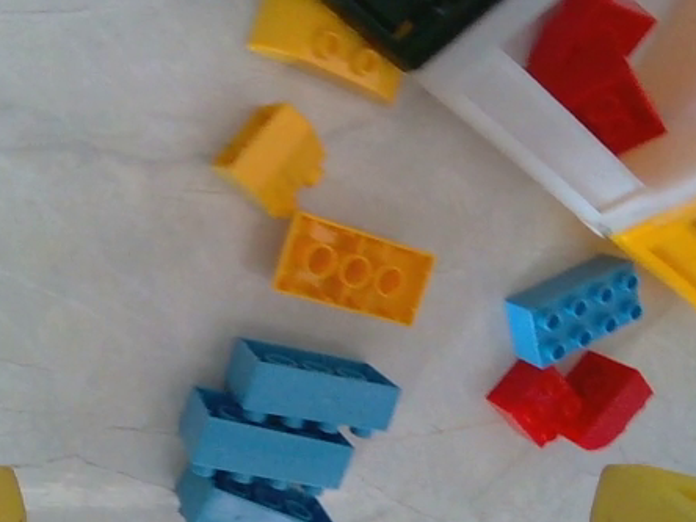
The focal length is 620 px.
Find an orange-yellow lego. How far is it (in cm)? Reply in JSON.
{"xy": [334, 264], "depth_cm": 23.9}
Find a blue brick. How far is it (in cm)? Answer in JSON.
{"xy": [585, 303], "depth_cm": 28.5}
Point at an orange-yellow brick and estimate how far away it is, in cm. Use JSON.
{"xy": [300, 32], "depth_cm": 22.5}
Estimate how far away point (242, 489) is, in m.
0.238
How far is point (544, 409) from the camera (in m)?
0.291
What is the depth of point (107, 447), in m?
0.243
